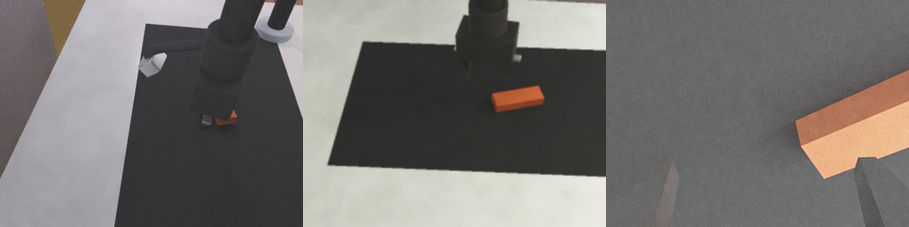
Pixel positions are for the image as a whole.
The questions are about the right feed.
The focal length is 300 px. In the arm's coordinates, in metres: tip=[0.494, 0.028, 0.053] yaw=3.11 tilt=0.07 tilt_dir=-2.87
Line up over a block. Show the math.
Block: at (905, 108)
Where the gripper would land: (757, 86)
Offset right in the image ≈ 0.068 m
Offset up in the image ≈ -0.004 m
Image right, in the arm's axes = (cos(yaw), sin(yaw)) = (cos(3.11), sin(3.11)) = (-1.000, 0.032)
Image up, in the arm's axes = (-sin(yaw), cos(yaw)) = (-0.032, -1.000)
Move = offset right × image right + offset up × image up = 0.068 × (-1.000, 0.032) + (-0.004) × (-0.032, -1.000) = (-0.068, 0.006) m
Goal = tip + move = (0.494, 0.028) + (-0.068, 0.006) = (0.426, 0.034) m
Distance to move = √((-0.068)² + 0.006²) = 0.068 m
Already lined up (within 0.02 m)? 0.068 ≥ 0.02, so no
